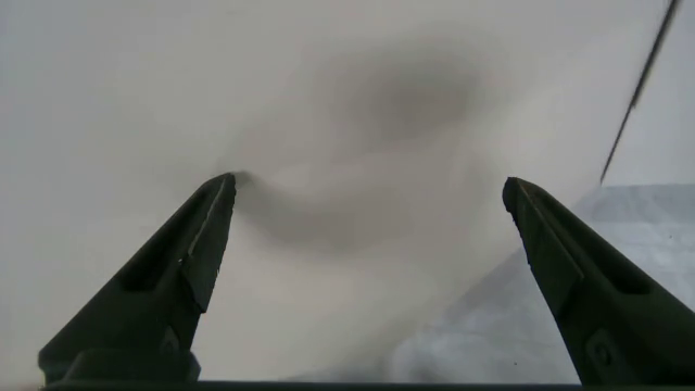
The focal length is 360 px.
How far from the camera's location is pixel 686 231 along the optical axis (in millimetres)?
510

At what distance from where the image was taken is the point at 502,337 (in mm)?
585

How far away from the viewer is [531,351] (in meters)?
0.557

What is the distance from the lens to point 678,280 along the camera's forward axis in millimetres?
498

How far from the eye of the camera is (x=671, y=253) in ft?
1.678

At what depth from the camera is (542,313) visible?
1.857 ft

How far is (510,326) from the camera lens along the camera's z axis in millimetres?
584
